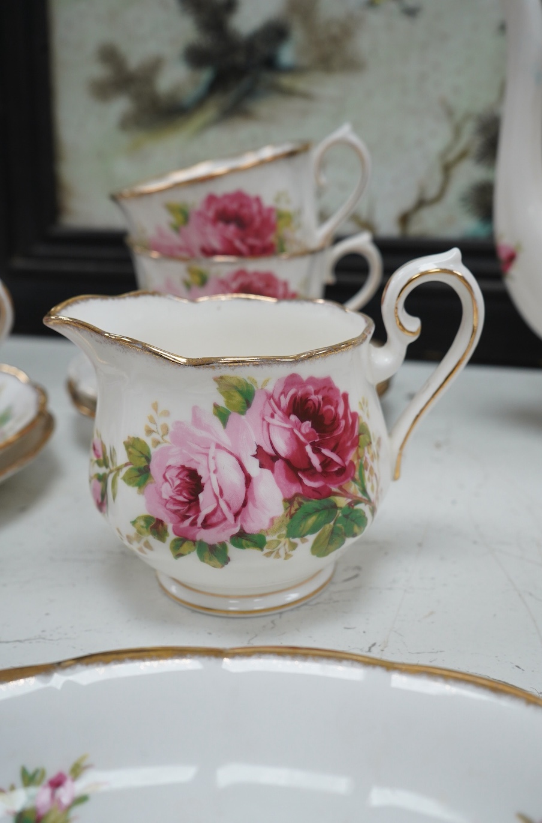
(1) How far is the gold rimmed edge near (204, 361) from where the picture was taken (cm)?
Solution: 33.1 centimetres
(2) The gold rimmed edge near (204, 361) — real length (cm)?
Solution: 9.0 centimetres
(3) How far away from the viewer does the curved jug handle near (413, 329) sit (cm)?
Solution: 36.4 centimetres
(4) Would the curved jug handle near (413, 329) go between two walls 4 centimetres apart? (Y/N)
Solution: Y
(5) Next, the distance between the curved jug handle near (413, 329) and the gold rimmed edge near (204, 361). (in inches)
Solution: 2.8 inches
